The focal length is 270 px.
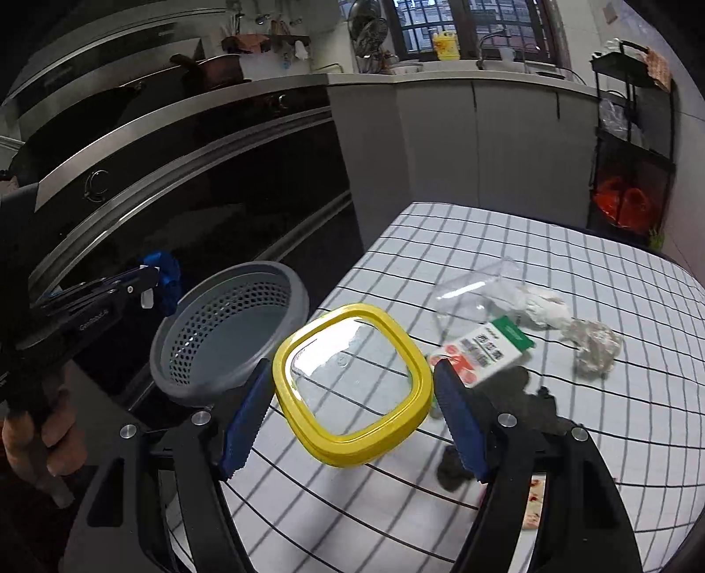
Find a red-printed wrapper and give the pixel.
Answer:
[533,503]

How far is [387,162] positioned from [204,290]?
0.912 metres

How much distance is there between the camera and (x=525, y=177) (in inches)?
35.35

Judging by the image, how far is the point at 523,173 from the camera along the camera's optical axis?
0.894m

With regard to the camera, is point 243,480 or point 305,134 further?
point 305,134

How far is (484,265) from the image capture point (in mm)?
359

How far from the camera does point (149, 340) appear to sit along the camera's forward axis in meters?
0.425

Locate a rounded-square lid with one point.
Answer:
(350, 381)

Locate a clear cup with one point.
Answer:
(476, 290)

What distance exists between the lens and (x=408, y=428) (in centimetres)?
10.0

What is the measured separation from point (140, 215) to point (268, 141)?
1.142 ft

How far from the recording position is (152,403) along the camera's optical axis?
1.410ft

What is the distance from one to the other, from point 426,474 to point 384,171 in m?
1.080

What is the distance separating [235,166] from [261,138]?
0.101 metres

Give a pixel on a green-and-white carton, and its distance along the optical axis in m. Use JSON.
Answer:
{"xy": [482, 350], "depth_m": 0.229}

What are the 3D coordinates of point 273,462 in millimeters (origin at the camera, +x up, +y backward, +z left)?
(-148, -210, 75)

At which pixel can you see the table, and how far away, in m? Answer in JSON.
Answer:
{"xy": [484, 246], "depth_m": 0.392}

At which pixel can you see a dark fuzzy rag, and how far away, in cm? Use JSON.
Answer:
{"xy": [528, 410], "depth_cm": 17.1}

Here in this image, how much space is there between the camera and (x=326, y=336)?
0.133 m

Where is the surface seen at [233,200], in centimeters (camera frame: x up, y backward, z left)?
(22.1, -52.3, 26.5)

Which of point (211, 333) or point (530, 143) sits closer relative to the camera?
point (211, 333)

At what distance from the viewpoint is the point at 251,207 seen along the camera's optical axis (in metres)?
0.572

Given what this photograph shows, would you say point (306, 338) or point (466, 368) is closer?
point (306, 338)
